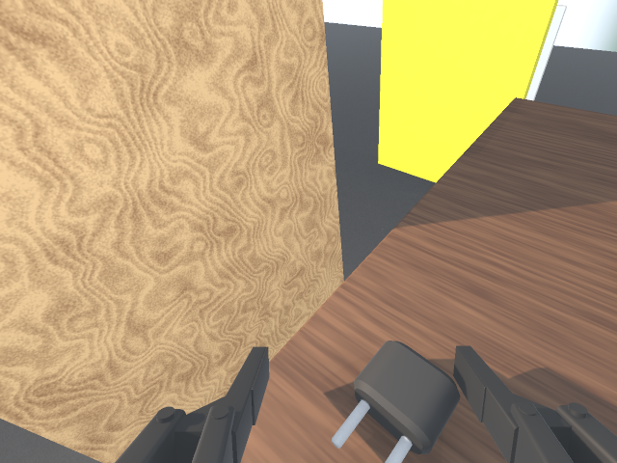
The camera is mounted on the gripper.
Is the plug @ (x=402, y=399) in excess of 50 mm from the lens? Answer in JSON.
Answer:
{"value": true}
Note to self: check how much farther the spot at pixel (x=535, y=133) is from the camera than the spot at pixel (x=451, y=186). Answer in millimeters. Answer in JSON.
Answer:
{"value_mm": 43}
For this image, determine the depth of the spot at pixel (x=79, y=247). Answer in millimeters. Answer in JSON.
Answer:
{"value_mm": 358}
In this picture, how far from the camera is the spot at pixel (x=258, y=299), in millimeters? Answer in JSON.
Answer:
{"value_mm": 623}
Please determine how far apart the spot at pixel (x=535, y=133) and the spot at pixel (x=451, y=186) are. Answer in millimeters. Answer in JSON.
Answer:
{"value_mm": 125}
